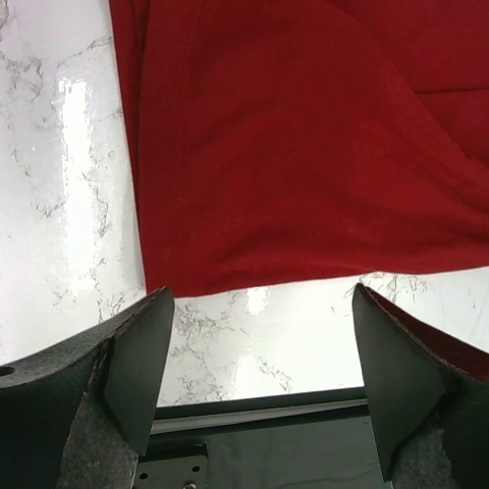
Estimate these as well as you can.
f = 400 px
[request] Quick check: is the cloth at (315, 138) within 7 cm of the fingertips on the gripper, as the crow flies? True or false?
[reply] False
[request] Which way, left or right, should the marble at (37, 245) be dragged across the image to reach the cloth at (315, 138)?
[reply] right
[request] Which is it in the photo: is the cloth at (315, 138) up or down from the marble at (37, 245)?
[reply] up
